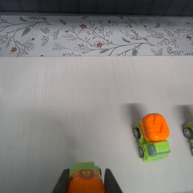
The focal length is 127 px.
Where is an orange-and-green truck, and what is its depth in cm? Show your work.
Position in the image: (86, 192)
Edges: (68, 189), (104, 189)
Size in pixels = 104 - 68 = 36 px
Physical size: about 2.2 cm
Distance from the camera = focal length * physical size / size in pixels = 127 * 2.2 / 36 = 7.8 cm
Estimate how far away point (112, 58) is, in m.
0.223
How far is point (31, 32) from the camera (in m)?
0.326
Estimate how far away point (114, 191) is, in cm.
7.2
